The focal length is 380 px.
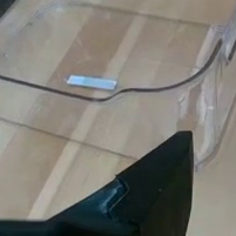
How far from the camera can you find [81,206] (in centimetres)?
7.1

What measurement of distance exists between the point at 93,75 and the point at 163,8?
9.8cm

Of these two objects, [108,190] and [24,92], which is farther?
[24,92]

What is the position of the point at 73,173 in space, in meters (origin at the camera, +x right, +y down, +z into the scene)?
(-0.030, 0.039, 0.292)

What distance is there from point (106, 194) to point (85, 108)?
16.6cm

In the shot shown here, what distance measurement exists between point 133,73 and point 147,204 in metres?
0.267

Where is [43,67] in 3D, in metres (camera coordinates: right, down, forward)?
(-0.064, -0.046, 0.361)

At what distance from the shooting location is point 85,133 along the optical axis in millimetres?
308

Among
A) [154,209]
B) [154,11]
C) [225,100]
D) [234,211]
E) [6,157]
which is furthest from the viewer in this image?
[154,11]

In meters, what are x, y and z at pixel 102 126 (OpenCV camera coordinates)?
(-0.010, 0.006, 0.305)

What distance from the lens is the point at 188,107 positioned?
0.203 m

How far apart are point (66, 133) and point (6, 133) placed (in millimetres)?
50

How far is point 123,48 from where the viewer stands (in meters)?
0.349

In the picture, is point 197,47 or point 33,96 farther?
point 197,47

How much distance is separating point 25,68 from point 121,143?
129mm

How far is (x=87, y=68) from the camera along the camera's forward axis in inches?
13.67

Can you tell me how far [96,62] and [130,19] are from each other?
60mm

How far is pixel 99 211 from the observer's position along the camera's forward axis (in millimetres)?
66

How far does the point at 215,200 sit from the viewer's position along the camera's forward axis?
24.9 cm

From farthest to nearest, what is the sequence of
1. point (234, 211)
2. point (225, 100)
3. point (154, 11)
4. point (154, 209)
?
1. point (154, 11)
2. point (225, 100)
3. point (234, 211)
4. point (154, 209)

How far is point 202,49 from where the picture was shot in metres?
0.323

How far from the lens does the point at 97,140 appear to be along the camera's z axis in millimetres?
302

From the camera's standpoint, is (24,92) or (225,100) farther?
(225,100)
